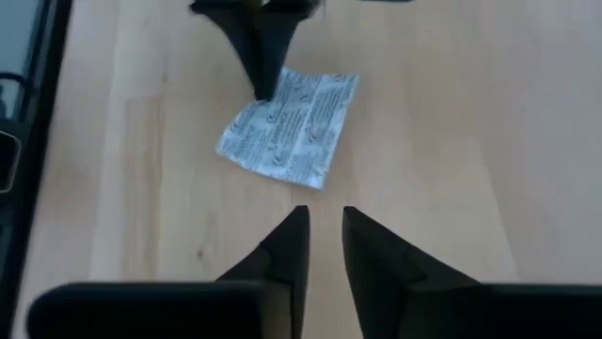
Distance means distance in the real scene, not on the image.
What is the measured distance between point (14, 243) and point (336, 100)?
25.2 cm

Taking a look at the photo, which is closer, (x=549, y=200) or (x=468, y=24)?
(x=549, y=200)

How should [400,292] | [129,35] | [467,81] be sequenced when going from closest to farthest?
[400,292], [467,81], [129,35]

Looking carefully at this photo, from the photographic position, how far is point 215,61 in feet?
0.830

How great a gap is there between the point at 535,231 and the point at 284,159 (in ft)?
0.578

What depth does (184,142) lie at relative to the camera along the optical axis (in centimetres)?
23.2

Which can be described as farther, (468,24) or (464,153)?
(468,24)

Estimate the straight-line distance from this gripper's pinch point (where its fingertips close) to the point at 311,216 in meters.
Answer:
0.102

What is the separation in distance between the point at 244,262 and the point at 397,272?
0.033 meters

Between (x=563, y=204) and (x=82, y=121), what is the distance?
36.0 centimetres

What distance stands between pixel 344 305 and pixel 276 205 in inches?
3.09

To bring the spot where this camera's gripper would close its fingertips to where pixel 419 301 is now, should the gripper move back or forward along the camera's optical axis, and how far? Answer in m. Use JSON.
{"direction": "back", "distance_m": 0.054}

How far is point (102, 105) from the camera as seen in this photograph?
0.804 feet

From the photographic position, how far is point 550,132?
222 millimetres

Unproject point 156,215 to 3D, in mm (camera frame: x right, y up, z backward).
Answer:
(-101, -33, -215)

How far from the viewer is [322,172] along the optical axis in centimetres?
21.8

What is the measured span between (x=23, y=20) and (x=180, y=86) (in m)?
0.169

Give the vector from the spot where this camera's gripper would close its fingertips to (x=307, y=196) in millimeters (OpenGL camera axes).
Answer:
(-5, -1, -106)

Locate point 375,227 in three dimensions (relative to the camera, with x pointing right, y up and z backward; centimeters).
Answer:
(2.2, -1.7, -8.7)

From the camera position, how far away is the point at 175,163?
0.745 ft

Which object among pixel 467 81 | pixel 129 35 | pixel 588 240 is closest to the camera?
pixel 588 240

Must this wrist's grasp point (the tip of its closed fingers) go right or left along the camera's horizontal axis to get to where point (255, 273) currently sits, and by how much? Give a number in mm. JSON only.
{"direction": "left", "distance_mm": 19}

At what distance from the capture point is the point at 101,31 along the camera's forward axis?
26.9 cm

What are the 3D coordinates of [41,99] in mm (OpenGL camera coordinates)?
(-211, 56, -248)

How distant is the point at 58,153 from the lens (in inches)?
9.21

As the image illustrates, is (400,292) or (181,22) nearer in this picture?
(400,292)

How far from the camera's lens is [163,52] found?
0.848 ft
